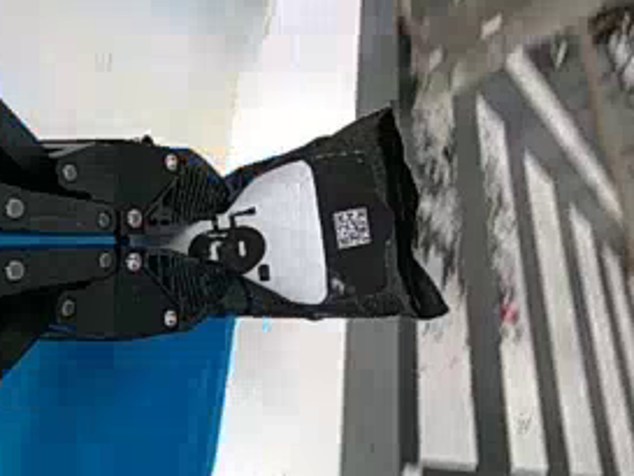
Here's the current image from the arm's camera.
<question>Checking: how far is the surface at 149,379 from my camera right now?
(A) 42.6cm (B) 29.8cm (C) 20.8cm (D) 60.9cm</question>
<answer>(B) 29.8cm</answer>
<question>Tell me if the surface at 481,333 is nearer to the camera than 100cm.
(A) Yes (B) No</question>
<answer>(B) No</answer>
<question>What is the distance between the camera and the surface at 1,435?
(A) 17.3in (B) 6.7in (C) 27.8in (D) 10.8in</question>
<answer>(D) 10.8in</answer>
